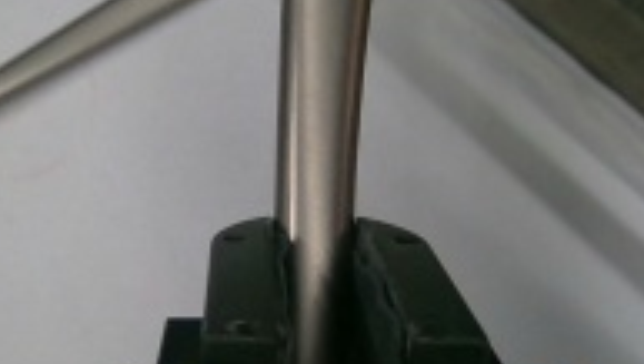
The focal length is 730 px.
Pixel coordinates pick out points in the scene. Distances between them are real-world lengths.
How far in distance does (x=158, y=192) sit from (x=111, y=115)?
0.024 meters

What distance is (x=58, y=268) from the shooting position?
0.554 feet

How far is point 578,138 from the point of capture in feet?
0.575

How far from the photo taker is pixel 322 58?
0.092 meters

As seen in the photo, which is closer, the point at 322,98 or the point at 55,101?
the point at 322,98

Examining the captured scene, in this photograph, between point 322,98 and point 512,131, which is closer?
point 322,98

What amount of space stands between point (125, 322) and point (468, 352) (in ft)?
0.367

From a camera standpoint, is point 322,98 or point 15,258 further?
point 15,258

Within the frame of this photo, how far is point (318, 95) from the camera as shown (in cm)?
9.2

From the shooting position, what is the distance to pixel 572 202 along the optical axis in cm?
17.1

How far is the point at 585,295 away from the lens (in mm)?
165

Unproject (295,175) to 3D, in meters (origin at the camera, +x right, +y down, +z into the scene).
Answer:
(-0.004, -0.001, 0.093)

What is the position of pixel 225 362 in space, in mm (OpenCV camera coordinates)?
(-10, 18, 71)

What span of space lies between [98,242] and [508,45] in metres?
0.110

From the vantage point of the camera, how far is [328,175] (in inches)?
3.65

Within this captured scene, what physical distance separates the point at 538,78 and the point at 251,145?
0.070 m

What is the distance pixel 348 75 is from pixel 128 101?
10.3 cm

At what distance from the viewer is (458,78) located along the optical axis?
181 mm

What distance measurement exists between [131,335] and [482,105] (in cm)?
9.9

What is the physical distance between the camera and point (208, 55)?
0.605ft

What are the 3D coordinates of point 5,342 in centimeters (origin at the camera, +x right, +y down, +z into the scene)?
(-7.6, 3.8, 16.4)
